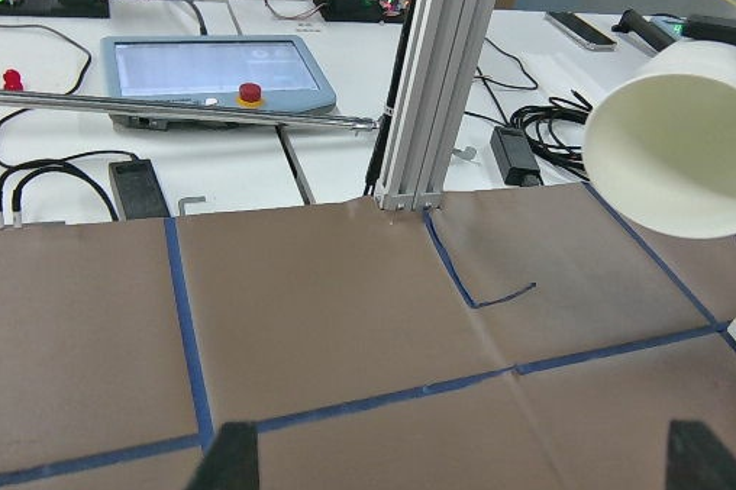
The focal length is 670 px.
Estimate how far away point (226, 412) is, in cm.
48.0
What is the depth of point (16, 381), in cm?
46.4
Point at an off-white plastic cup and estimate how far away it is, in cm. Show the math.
Location: (688, 150)
Edge pixels: (656, 55), (717, 237)
Size in pixels = √((717 − 656)² + (237 − 55)²) = 192 px
True size ≈ 9.5 cm
Depth = focal length × true size ÷ size in pixels = 670 × 9.5 ÷ 192 = 33.2 cm
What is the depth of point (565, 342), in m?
0.60
